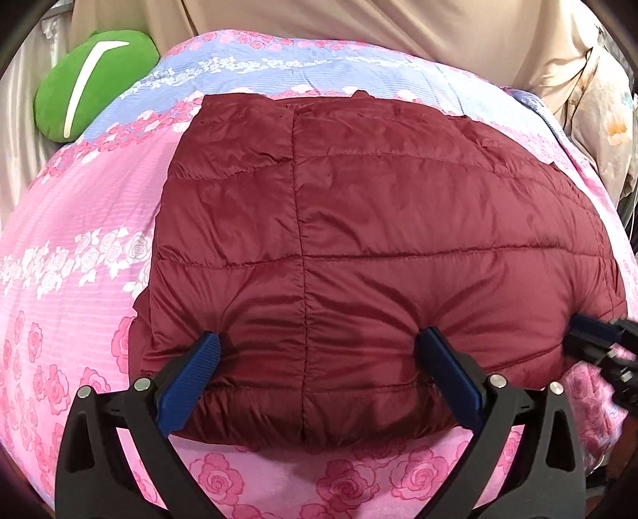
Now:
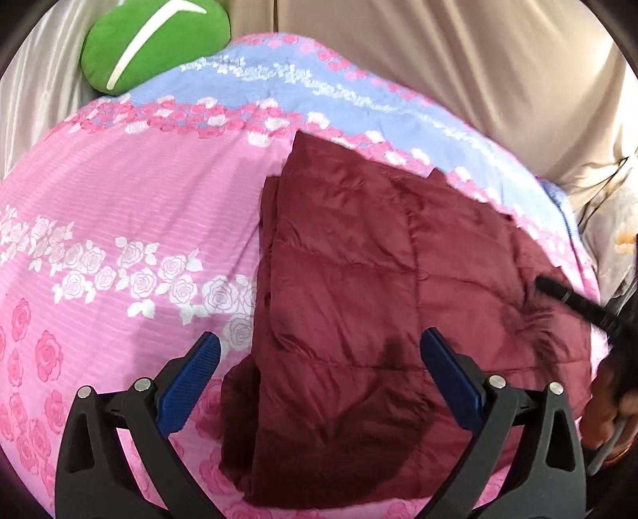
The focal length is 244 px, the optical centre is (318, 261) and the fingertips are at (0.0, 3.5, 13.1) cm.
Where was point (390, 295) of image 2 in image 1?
[263, 189]
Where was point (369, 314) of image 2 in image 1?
[243, 214]
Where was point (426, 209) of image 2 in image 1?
[322, 114]
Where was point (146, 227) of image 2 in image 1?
[93, 221]
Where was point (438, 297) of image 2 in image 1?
[320, 177]
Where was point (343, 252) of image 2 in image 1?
[223, 168]
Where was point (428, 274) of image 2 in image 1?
[307, 158]
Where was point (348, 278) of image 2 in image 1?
[227, 189]
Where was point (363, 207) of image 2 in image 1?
[244, 128]
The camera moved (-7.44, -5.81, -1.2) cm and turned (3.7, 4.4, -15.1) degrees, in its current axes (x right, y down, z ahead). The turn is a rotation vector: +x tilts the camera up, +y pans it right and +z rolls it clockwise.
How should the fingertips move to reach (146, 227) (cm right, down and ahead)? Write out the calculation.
Same point in image 1: (93, 221)
Lens distortion: too large to triangulate
Depth by eye ≈ 15.4 cm
Right of the camera ≈ -13.4 cm
Down from the camera ≈ -2.6 cm
Offset = (right, down, depth) - fingertips = (-13.4, -2.6, 15.4) - (0.0, 3.5, 13.1) = (-13.4, -6.1, 2.3) cm
If I closed now, would that point be between the fingertips? no
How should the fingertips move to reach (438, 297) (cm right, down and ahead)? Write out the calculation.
Same point in image 1: (320, 177)
Lens distortion: too large to triangulate
Depth by eye ≈ 14.4 cm
Right of the camera ≈ 7.9 cm
Down from the camera ≈ 2.4 cm
Offset = (right, down, depth) - fingertips = (7.9, 2.4, 14.4) - (0.0, 3.5, 13.1) = (7.9, -1.1, 1.3) cm
If I closed now, would that point be between the fingertips? no
